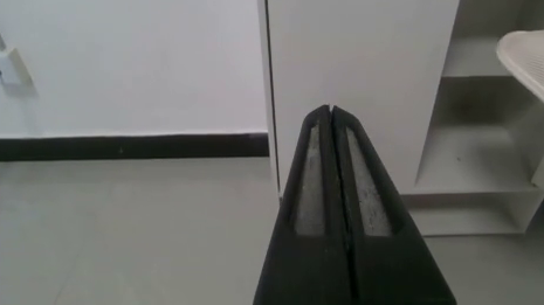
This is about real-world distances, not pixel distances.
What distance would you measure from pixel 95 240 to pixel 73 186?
161mm

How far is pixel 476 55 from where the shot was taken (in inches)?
22.24

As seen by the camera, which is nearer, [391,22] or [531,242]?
[391,22]

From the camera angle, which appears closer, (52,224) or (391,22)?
(391,22)

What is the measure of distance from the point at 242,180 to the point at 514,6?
0.619m

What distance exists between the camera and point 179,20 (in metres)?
0.696

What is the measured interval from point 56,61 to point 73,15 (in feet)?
0.350

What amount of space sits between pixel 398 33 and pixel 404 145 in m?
0.181

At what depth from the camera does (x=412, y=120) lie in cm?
52.8

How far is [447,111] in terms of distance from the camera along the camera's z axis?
0.747 m

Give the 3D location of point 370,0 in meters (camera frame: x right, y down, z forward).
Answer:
(0.111, -0.173, 0.420)

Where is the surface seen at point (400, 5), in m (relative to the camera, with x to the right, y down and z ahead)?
(0.148, -0.170, 0.422)

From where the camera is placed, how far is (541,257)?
2.199ft

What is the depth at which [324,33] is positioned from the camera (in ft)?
1.465

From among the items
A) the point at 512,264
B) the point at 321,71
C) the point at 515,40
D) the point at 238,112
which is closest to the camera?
the point at 515,40

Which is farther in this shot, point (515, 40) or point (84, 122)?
point (84, 122)

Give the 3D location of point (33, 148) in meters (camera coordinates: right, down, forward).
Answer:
(-0.530, -0.009, 0.876)

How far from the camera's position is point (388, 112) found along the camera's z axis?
519mm

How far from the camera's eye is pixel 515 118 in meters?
0.670

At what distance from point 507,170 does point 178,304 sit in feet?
1.998

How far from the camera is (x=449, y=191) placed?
0.622m

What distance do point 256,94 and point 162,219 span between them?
312 mm

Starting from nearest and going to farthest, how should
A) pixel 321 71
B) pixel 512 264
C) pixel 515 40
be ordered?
1. pixel 515 40
2. pixel 321 71
3. pixel 512 264
